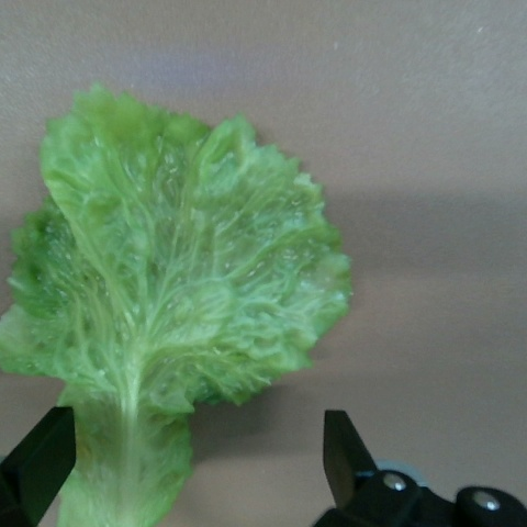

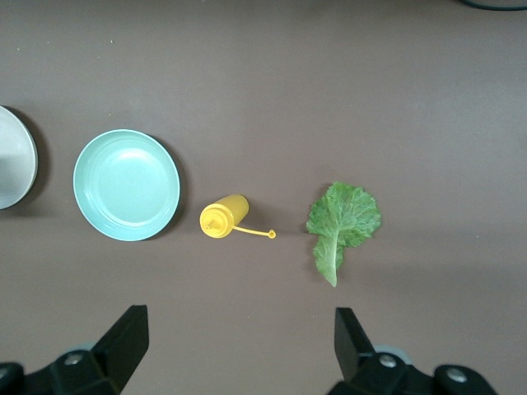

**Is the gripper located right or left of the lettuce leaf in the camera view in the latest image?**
Left.

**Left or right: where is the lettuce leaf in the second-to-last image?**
Left.

